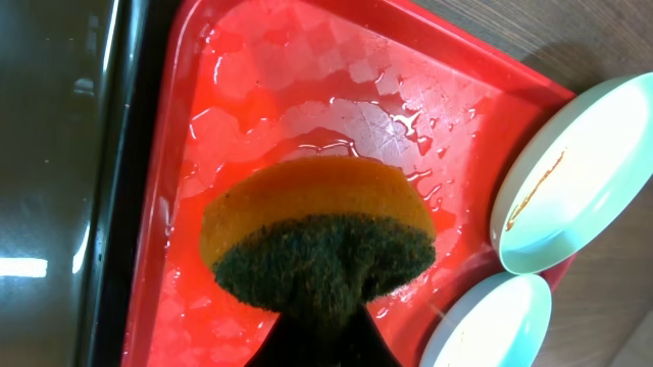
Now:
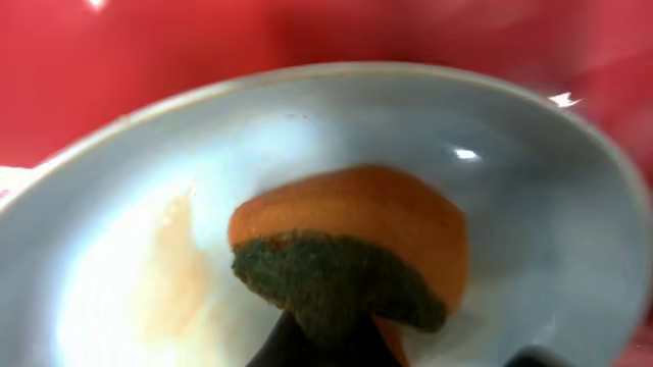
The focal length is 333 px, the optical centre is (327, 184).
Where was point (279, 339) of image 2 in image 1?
on the gripper
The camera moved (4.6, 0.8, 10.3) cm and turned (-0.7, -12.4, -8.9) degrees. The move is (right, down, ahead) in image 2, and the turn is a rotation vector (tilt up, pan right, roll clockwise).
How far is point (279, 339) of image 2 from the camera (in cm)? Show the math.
Same point in image 1: it moves with the camera, so can't triangulate
Estimated depth ≈ 6.3 cm
